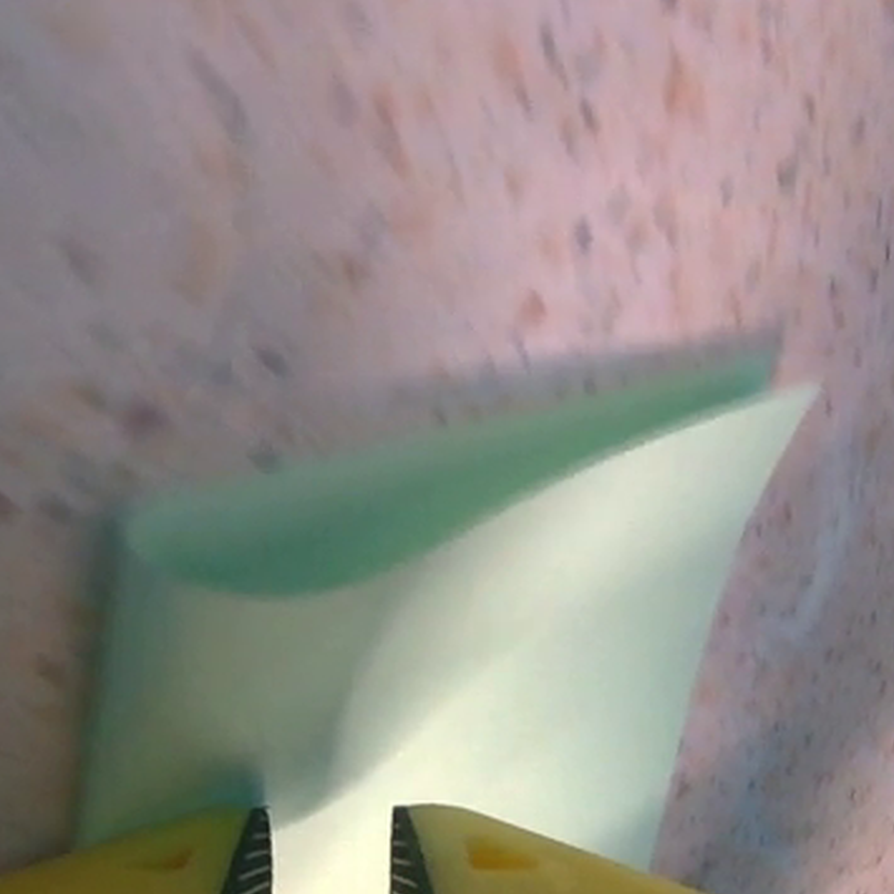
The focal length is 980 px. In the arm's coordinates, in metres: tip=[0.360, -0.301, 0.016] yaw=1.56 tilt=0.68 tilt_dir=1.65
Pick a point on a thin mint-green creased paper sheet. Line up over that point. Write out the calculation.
Thin mint-green creased paper sheet: pixel (454, 615)
Where the gripper would land: (294, 821)
Offset right in the picture ≈ 0.020 m
Offset up in the picture ≈ 0.016 m
Picture right, in the arm's axes = (cos(yaw), sin(yaw)) = (cos(1.56), sin(1.56)) = (0.011, 1.000)
Picture up, in the arm's axes = (-sin(yaw), cos(yaw)) = (-1.000, 0.011)
Move = offset right × picture right + offset up × picture up = 0.020 × (0.011, 1.000) + 0.016 × (-1.000, 0.011) = (-0.016, 0.020) m
New position = tip + move = (0.360, -0.301) + (-0.016, 0.020) = (0.344, -0.281) m
Length of the move = √((-0.016)² + 0.020²) = 0.026 m
Lined up before the move (within 0.02 m)? 0.026 ≥ 0.02, so no
